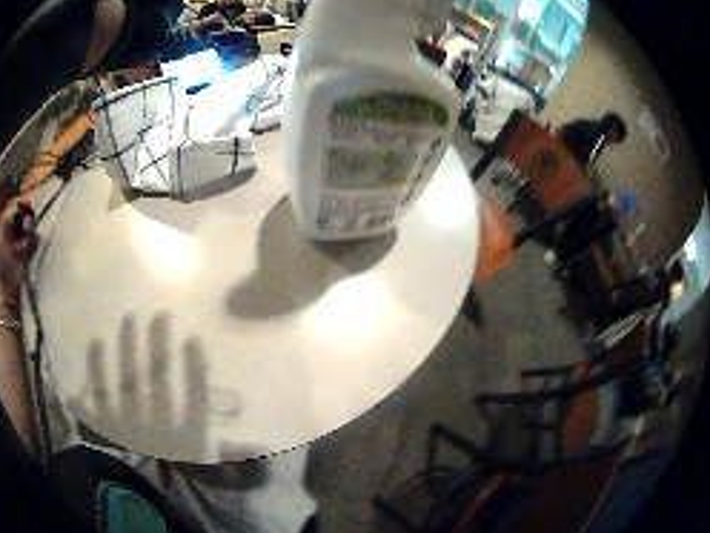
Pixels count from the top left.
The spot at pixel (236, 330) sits 13.7cm from the camera.
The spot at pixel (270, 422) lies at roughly 11.7cm from the camera.
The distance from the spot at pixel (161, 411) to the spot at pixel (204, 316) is 8.3cm.
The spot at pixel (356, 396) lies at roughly 13.7cm from the camera.
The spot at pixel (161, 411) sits 9.6cm from the camera.
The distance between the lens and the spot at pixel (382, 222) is 15.8cm.
